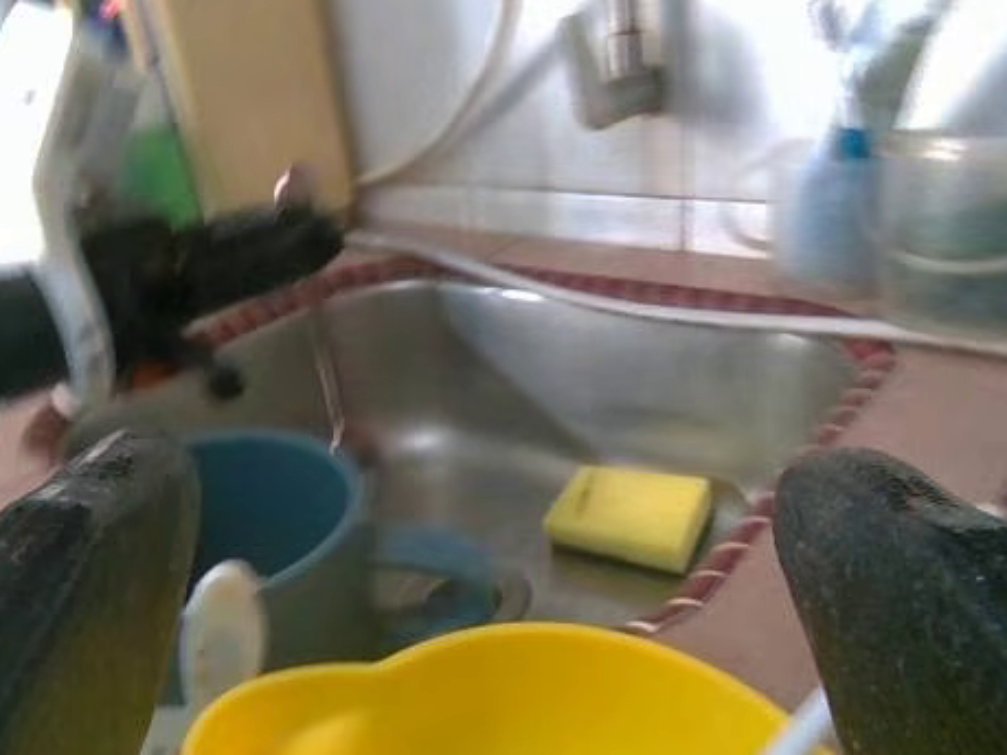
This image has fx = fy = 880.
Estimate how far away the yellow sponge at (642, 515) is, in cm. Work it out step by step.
Real size ≈ 9.7 cm
Opposite edges: (558, 499), (702, 527)
Apparent size = √((702 - 558)² + (527 - 499)²) = 147 px
Depth = focal length × real size / apparent size = 880 × 9.7 / 147 = 58.1 cm
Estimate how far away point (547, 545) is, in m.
0.607
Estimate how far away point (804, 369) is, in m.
0.484
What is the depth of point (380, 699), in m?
0.182
